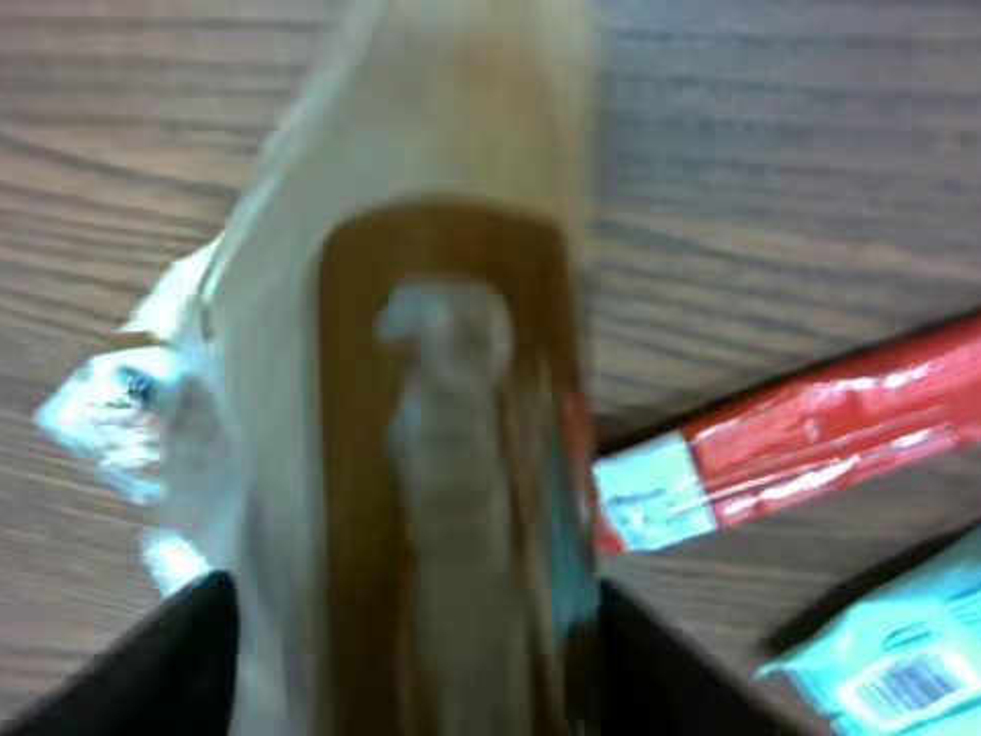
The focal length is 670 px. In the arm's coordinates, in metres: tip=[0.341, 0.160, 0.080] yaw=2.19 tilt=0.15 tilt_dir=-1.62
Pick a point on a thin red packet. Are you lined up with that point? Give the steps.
Thin red packet: at (937, 391)
Going straight down, the gripper lands at: (455, 388)
Error right in the image ≈ 0.110 m
Error up in the image ≈ 0.010 m
Image right, in the arm's axes = (cos(yaw), sin(yaw)) = (cos(2.19), sin(2.19)) = (-0.580, 0.814)
Image up, in the arm's axes = (-sin(yaw), cos(yaw)) = (-0.814, -0.580)
Move = error right × image right + error up × image up = 0.110 × (-0.580, 0.814) + 0.010 × (-0.814, -0.580) = (-0.072, 0.084) m
Target = tip + move = (0.341, 0.160) + (-0.072, 0.084) = (0.269, 0.244) m
Length of the move = √((-0.072)² + 0.084²) = 0.111 m
Lined up (within 0.02 m)? 0.111 ≥ 0.02, so no
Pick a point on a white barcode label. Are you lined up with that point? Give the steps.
White barcode label: at (908, 685)
Going straight down, the gripper lands at: (455, 388)
Error right in the image ≈ 0.122 m
Error up in the image ≈ -0.071 m
Image right, in the arm's axes = (cos(yaw), sin(yaw)) = (cos(2.19), sin(2.19)) = (-0.580, 0.814)
Image up, in the arm's axes = (-sin(yaw), cos(yaw)) = (-0.814, -0.580)
Move = error right × image right + error up × image up = 0.122 × (-0.580, 0.814) + (-0.071) × (-0.814, -0.580) = (-0.013, 0.140) m
Target = tip + move = (0.341, 0.160) + (-0.013, 0.140) = (0.328, 0.300) m
Length of the move = √((-0.013)² + 0.140²) = 0.141 m
Lined up (within 0.02 m)? 0.141 ≥ 0.02, so no
